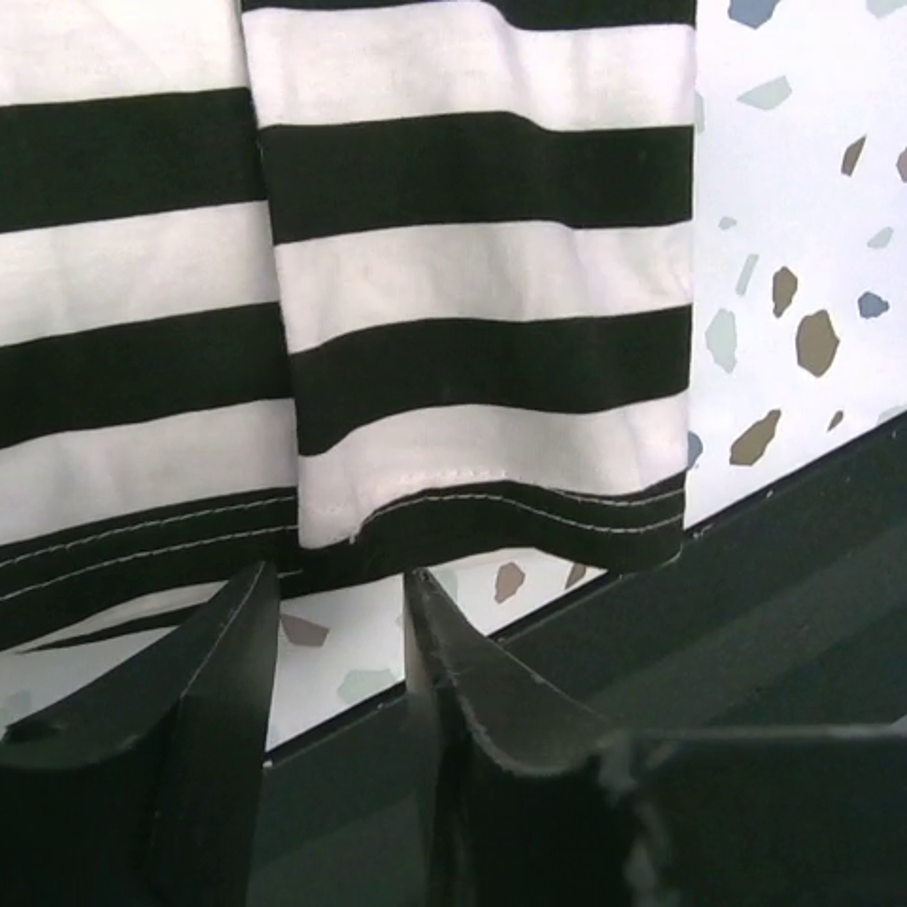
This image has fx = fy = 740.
Would the gripper have to move left or right to meet the striped cloth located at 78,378? Answer: left
Along the gripper's pointing direction, how far is the fingertip plane from the striped cloth? Report lengths in inches. Answer: ~1.0 inches
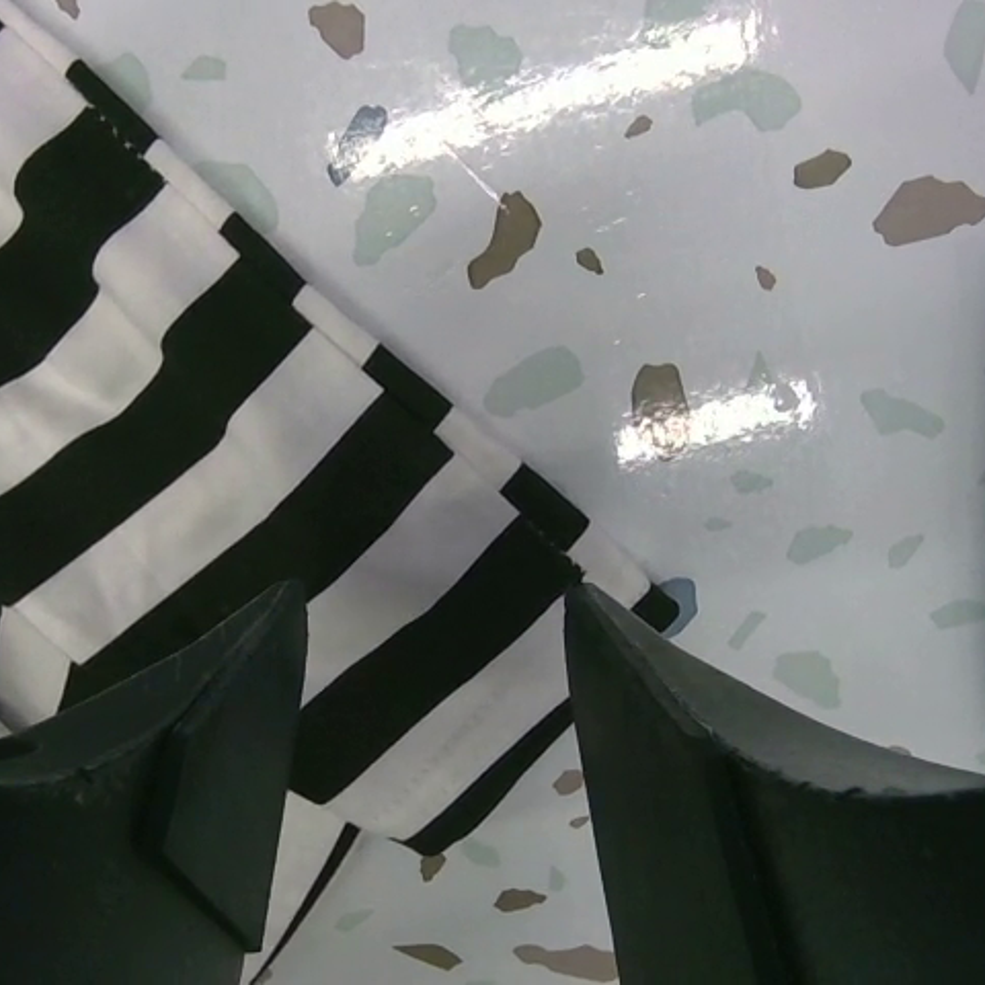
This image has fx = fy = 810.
Would the gripper have to move left or right to meet the striped cloth located at 76,411? Answer: left
Along the gripper's pointing direction, how far is the fingertip plane from the striped cloth located at 76,411? Report lengths in inches. Answer: ~1.7 inches
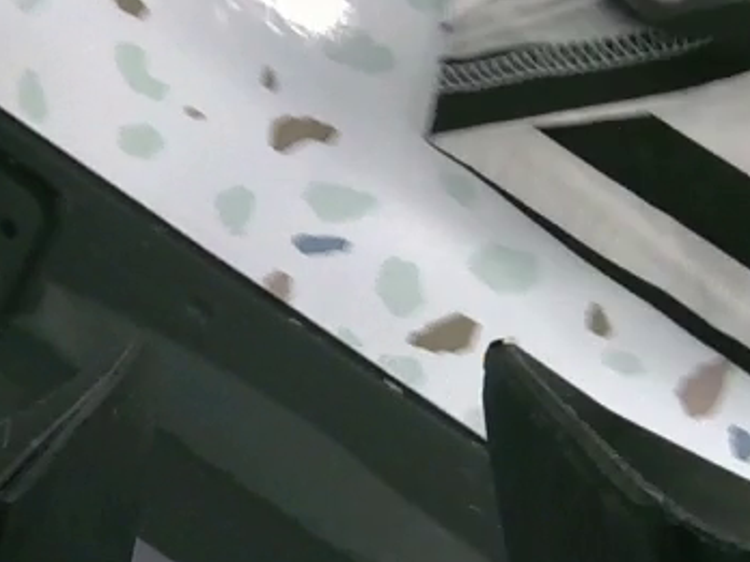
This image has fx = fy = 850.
Would the gripper have to move left or right to meet the striped cloth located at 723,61? Answer: right
Along the gripper's pointing direction, how far is the fingertip plane from the striped cloth? Report lengths in inches. Answer: ~3.5 inches
